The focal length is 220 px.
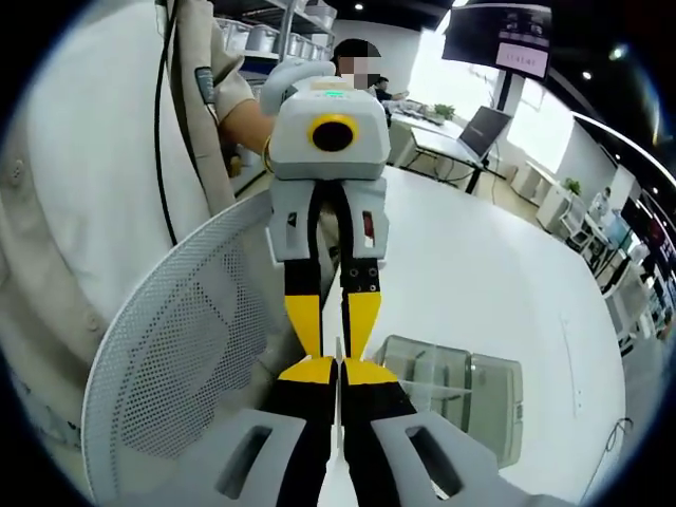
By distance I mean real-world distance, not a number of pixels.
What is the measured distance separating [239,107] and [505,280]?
60.3cm

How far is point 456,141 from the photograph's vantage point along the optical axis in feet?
2.843

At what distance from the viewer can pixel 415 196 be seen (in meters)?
0.574

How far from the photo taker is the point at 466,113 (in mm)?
3149

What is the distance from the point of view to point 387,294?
1.093 ft

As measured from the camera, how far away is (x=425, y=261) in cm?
39.7

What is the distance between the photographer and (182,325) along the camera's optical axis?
0.507 ft

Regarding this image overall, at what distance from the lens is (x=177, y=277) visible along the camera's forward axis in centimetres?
15.0

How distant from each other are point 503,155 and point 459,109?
51.95 inches

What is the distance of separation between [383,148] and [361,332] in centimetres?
11.1

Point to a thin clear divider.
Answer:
(339, 371)

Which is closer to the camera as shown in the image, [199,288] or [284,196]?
[284,196]

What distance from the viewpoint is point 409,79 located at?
3.172 m

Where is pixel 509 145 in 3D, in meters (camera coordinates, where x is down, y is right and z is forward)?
(-2.334, 3.506, 3.131)

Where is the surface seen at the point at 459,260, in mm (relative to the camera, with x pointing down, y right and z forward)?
(3, 251, 415)

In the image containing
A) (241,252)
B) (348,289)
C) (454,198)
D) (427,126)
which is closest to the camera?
(348,289)

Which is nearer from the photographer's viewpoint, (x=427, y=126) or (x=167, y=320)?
(x=167, y=320)

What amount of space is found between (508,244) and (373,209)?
578 mm
